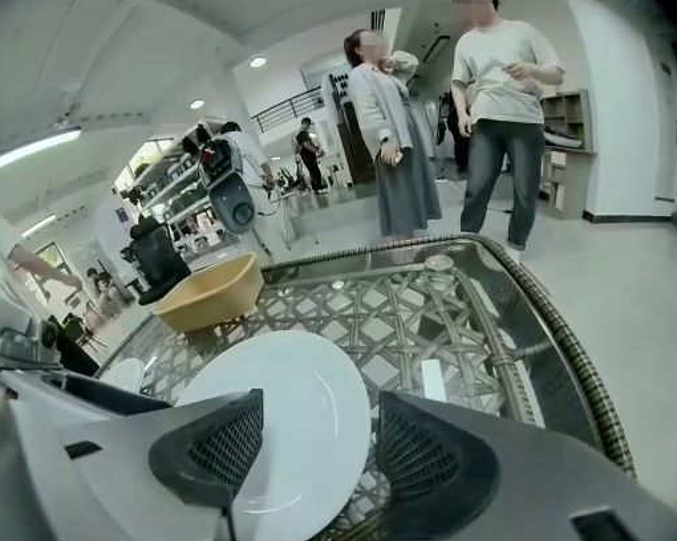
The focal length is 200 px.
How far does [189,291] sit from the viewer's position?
0.953 ft

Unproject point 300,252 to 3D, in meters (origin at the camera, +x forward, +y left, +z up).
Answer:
(2.252, 0.427, 0.209)

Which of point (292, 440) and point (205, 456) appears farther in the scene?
point (292, 440)

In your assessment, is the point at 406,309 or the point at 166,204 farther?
the point at 166,204

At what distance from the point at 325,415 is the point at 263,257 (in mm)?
1794

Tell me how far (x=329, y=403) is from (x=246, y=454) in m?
0.058

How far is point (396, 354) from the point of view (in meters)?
0.141

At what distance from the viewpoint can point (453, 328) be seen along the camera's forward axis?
0.146m

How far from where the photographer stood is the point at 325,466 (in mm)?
73

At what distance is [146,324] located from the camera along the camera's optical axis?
0.994 feet

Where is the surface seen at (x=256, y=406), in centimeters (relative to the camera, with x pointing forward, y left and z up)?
(7.4, 3.7, -6.2)

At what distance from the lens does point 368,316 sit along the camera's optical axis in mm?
186

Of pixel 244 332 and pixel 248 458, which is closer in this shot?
pixel 248 458

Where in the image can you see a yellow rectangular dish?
(207, 292)

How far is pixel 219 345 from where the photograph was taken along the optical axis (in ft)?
0.666

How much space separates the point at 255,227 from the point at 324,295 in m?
1.536

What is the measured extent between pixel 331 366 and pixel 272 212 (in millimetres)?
1663

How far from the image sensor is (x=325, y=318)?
7.87 inches
